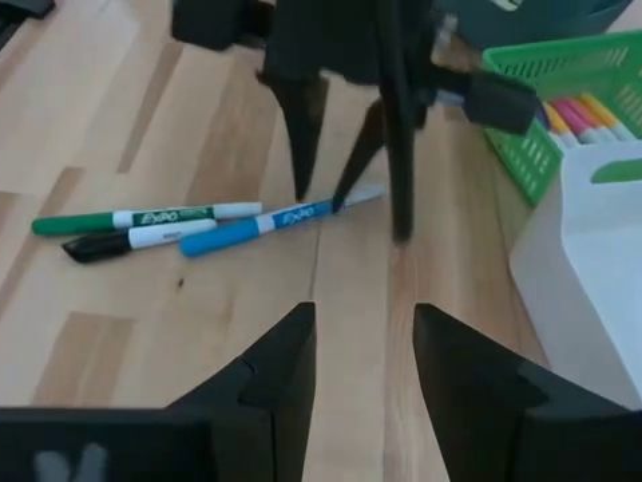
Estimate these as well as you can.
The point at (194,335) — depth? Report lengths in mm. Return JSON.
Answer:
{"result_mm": 233}
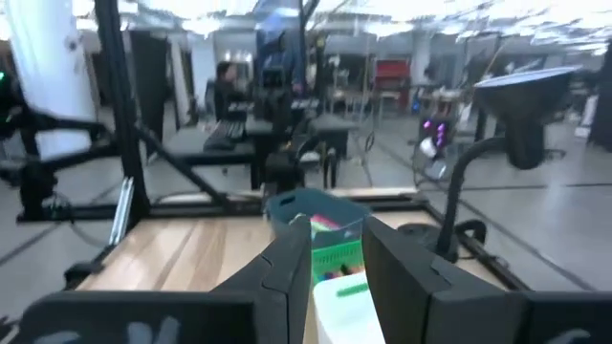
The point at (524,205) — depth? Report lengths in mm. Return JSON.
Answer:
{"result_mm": 2849}
